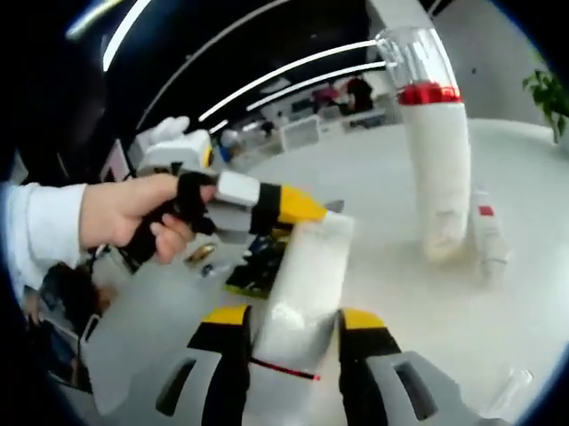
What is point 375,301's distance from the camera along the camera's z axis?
4.76 inches

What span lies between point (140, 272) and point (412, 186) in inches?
23.88

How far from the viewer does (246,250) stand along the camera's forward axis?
0.251 m

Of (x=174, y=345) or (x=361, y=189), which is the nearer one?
(x=174, y=345)

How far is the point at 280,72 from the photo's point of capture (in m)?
3.579

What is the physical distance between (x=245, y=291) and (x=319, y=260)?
9.2cm

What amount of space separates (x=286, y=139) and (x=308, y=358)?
5.473ft

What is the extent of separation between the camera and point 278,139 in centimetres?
244.5

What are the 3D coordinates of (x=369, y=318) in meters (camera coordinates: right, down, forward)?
(0.040, 0.052, 0.087)

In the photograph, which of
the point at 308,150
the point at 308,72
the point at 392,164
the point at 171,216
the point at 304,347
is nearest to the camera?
the point at 304,347

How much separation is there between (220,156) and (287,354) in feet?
10.166

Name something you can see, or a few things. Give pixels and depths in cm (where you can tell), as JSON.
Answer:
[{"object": "small white bottle", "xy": [488, 235]}, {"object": "white tube", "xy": [302, 284], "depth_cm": 11.5}, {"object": "upright red-banded bottle", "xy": [437, 169], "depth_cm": 8.3}]

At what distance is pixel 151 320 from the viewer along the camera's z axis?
0.592 ft

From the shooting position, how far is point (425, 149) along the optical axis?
8.2 cm

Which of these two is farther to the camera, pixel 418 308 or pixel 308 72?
pixel 308 72

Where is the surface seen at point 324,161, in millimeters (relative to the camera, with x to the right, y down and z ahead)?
(79, -168, 502)

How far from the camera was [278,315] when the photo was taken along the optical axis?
0.095 m

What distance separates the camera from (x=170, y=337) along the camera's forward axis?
0.486 feet
